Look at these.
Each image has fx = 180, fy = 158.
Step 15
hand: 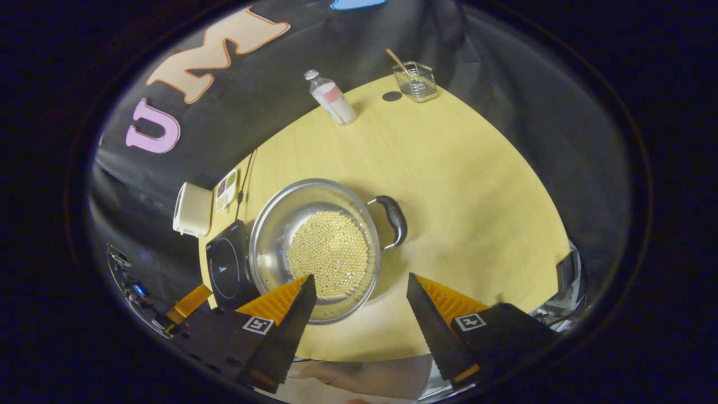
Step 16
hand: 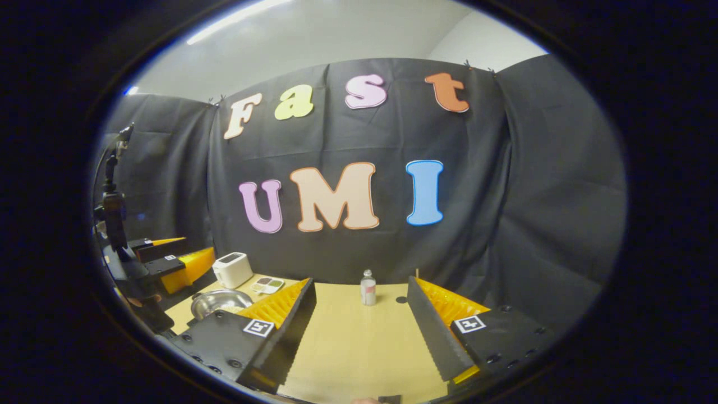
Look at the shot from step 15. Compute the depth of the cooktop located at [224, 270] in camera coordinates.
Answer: 38.3 centimetres
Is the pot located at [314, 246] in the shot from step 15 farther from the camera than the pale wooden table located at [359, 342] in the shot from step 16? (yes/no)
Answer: No
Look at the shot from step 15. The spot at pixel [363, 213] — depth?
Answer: 24.0 centimetres
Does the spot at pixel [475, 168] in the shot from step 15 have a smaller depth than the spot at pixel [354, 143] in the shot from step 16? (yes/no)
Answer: Yes
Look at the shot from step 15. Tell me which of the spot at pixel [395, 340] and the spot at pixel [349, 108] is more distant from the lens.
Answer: The spot at pixel [349, 108]
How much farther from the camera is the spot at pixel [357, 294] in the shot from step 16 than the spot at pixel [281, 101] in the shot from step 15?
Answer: 33.5 centimetres
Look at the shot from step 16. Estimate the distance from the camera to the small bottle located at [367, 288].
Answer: 64.5 centimetres
